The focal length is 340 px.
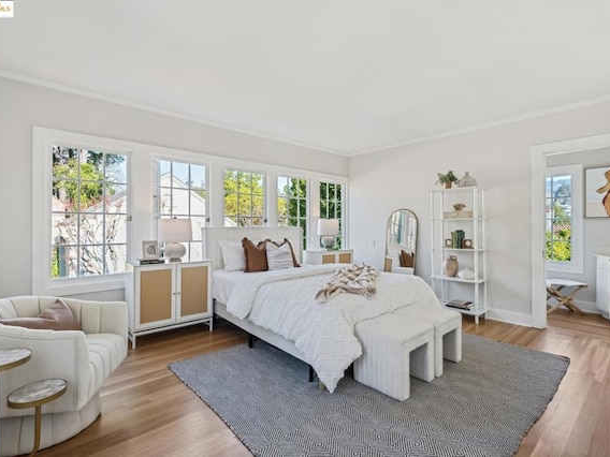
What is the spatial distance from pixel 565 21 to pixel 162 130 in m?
3.88

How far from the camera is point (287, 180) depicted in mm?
5405

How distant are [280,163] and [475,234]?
9.62ft

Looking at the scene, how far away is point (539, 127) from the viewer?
13.2 feet

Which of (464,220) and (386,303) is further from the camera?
(464,220)

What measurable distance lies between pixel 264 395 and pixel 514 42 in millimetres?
3162

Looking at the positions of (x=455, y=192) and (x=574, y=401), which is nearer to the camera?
(x=574, y=401)

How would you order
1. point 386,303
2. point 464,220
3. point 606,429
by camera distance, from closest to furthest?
1. point 606,429
2. point 386,303
3. point 464,220

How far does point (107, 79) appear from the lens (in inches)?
125

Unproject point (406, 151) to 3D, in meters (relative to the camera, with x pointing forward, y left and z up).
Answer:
(5.32, -1.60, 1.21)

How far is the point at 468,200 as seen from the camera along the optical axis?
4696 mm

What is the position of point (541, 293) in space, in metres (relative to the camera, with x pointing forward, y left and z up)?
(4.03, -2.83, -0.78)

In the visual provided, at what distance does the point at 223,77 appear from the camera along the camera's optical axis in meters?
3.11

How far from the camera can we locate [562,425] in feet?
6.77

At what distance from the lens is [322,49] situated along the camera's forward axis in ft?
8.53

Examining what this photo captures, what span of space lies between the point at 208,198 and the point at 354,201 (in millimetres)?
2758

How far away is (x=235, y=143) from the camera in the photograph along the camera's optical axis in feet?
15.5

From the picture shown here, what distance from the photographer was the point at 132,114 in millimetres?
3801

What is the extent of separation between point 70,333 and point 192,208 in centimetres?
269

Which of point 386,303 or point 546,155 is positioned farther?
point 546,155

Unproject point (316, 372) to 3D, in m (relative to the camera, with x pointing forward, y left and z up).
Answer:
(2.54, -0.08, -1.09)

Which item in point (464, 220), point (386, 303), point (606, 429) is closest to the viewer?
point (606, 429)

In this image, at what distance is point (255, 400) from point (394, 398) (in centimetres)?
97
